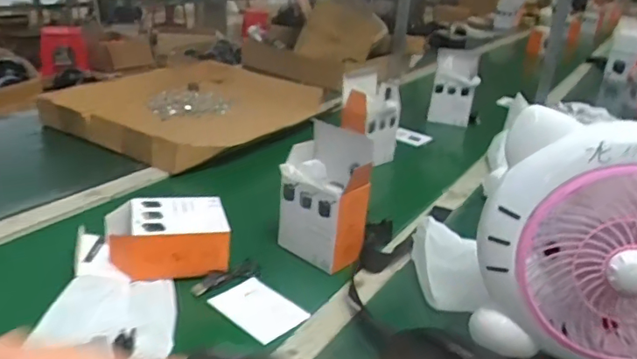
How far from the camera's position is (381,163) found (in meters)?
1.123

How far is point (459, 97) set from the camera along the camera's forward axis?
139.5cm

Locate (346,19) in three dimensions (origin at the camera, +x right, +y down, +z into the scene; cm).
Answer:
(8.7, -49.0, 163.2)

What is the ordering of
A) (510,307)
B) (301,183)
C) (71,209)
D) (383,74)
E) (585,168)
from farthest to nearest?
(383,74), (71,209), (301,183), (510,307), (585,168)

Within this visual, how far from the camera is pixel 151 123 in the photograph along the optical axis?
3.882 ft

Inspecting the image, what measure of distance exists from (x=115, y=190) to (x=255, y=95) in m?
0.644

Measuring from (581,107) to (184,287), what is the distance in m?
1.539

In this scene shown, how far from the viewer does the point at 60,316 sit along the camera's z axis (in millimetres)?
524

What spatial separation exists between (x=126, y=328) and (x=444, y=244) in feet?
1.265

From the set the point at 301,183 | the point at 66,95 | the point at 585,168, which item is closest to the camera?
the point at 585,168

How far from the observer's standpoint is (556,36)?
5.976 feet

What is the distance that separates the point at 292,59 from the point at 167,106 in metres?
0.582

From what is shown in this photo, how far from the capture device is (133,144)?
96.7 centimetres

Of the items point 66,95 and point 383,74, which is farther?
point 383,74

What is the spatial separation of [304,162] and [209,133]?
56.8cm

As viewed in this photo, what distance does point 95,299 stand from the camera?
56.9 cm

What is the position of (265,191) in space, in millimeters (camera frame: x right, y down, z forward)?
(-100, 22, 1003)

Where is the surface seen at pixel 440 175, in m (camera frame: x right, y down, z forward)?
(0.360, -0.012, 1.570)

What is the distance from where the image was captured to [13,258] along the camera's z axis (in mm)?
689

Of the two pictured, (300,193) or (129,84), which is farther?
(129,84)

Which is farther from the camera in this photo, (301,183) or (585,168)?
(301,183)

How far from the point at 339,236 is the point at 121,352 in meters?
0.285

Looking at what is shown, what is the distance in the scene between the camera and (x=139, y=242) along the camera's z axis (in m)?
0.650
